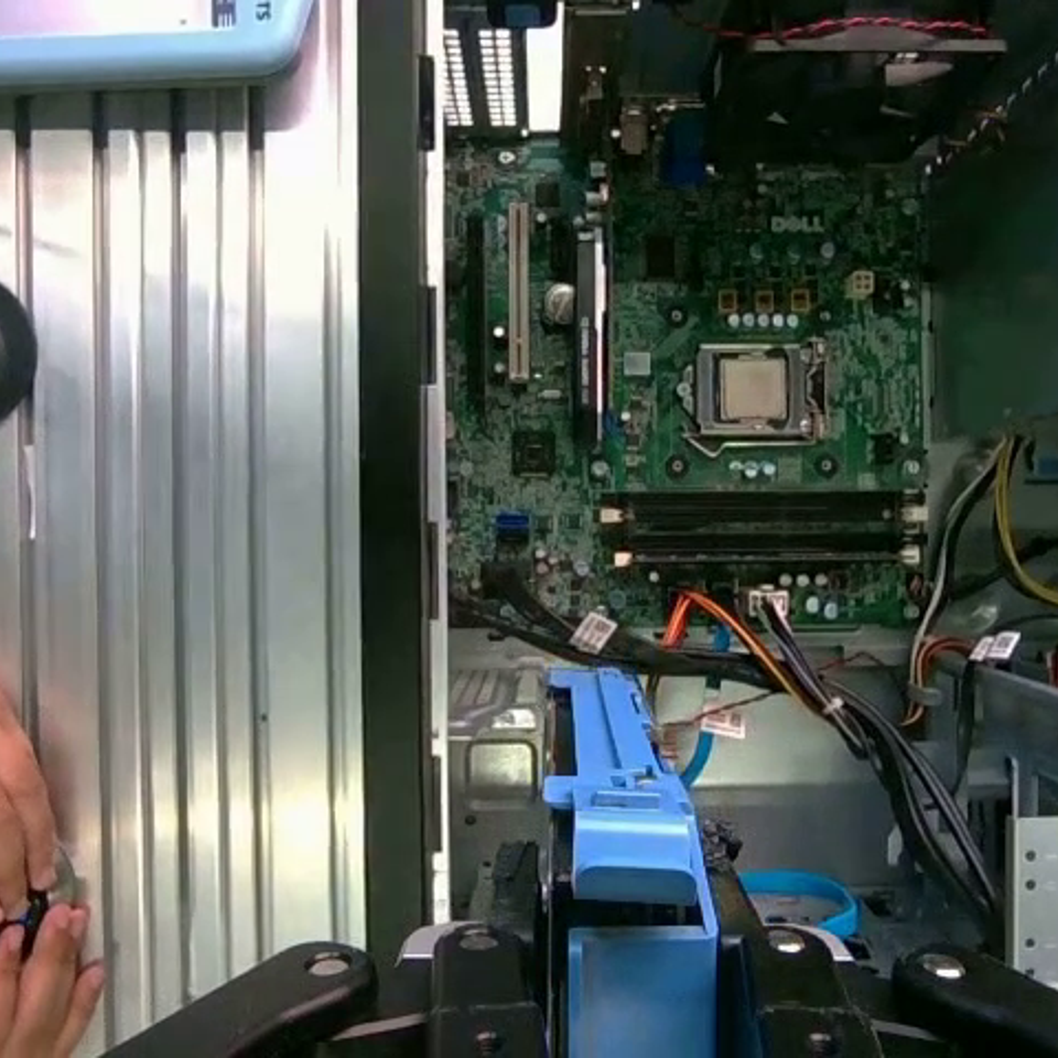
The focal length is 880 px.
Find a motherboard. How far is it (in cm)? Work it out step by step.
Position in the image: (686, 358)
Opposite edges: (683, 585), (688, 180)
Size in the image = √((688 − 683)² + (585 − 180)²) = 405 px
Actual size ≈ 20.1 cm
Depth = focal length × actual size ÷ size in the image = 880 × 20.1 ÷ 405 = 43.7 cm
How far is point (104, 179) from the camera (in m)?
0.444
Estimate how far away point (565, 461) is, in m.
0.432
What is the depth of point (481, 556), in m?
0.429
